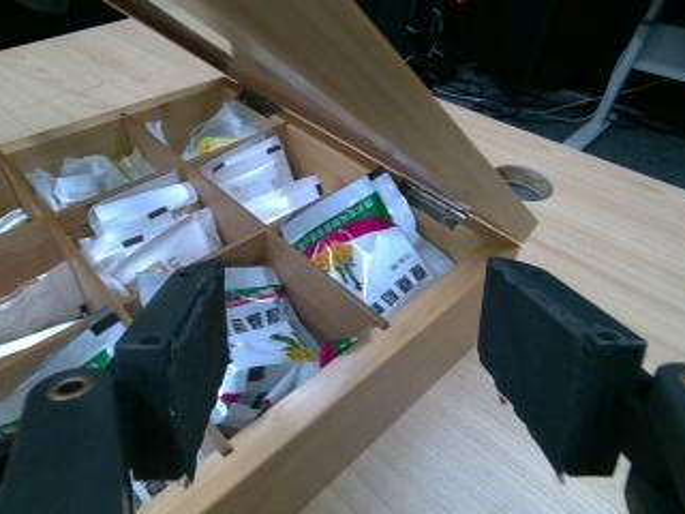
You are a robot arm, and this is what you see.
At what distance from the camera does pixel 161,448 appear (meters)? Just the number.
0.066
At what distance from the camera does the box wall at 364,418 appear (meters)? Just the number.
0.185
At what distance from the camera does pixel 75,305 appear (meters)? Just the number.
0.222
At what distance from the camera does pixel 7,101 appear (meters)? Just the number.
0.419
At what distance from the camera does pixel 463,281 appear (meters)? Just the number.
0.192
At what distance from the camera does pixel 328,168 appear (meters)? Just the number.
0.264
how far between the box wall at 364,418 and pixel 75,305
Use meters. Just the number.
0.151
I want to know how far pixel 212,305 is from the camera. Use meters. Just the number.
0.084
